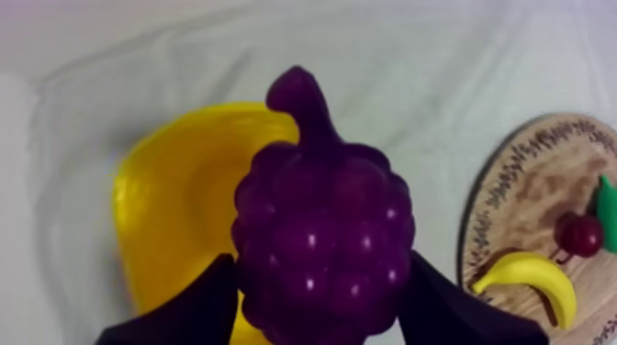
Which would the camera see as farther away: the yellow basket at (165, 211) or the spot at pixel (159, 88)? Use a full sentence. Of the yellow basket at (165, 211) and the spot at pixel (159, 88), the more remote from the camera is the spot at pixel (159, 88).
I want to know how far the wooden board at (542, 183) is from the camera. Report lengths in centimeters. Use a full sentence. The distance between the lens and the wooden board at (542, 183) is 34.1 centimeters.
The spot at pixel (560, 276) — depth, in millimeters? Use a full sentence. The estimated depth of the spot at pixel (560, 276) from the camera is 300 millimeters.
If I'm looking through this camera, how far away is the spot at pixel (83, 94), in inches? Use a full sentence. The depth of the spot at pixel (83, 94) is 14.7 inches.
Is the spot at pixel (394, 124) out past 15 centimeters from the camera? yes
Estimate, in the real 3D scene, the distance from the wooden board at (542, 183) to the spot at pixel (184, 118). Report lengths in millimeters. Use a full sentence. A straight line from the wooden board at (542, 183) to the spot at pixel (184, 118) would be 374 millimeters long.
